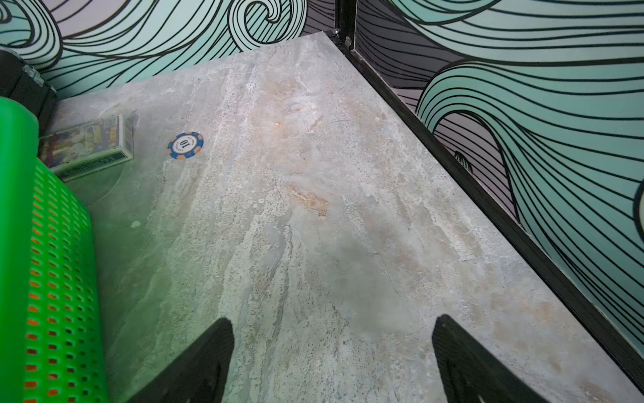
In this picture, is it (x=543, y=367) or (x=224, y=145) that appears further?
(x=224, y=145)

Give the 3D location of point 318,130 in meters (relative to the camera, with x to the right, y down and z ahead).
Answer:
(-0.011, -0.081, 0.286)

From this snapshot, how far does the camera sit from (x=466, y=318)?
0.588 feet

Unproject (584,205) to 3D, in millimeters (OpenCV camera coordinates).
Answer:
(235, 5, 207)

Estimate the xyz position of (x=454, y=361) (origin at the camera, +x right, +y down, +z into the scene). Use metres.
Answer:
(0.044, 0.053, 0.079)

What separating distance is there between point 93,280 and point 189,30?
1.145ft

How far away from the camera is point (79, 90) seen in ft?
1.13

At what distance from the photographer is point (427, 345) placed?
16.9cm

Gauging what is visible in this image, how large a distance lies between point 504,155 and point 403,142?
0.11 m

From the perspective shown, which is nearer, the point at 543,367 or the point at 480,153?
the point at 543,367

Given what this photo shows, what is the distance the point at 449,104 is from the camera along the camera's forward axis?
305 mm

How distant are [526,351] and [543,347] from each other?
0.046 ft

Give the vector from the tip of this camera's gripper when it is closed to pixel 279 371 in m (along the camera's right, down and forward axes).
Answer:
(-0.035, 0.065, 0.066)

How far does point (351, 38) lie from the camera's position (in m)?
0.44

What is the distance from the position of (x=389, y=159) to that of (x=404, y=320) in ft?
0.52

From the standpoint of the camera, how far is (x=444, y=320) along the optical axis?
88 millimetres

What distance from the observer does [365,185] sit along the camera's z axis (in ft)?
0.80

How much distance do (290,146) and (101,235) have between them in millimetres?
202

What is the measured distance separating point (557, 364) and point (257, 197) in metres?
0.28

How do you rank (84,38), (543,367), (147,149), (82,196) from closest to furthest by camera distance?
1. (543,367)
2. (82,196)
3. (147,149)
4. (84,38)

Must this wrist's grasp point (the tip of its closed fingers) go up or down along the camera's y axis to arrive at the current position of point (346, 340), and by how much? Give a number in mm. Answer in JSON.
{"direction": "down", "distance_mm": 49}

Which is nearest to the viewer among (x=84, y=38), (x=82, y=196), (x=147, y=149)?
(x=82, y=196)

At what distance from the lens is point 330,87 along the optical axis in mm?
333

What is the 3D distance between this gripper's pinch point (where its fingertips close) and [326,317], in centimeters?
9.2

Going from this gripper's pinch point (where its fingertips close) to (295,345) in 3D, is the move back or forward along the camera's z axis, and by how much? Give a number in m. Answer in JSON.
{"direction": "forward", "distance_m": 0.075}

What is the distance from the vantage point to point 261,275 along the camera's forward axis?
0.20 meters

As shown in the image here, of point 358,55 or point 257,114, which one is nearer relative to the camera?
point 257,114
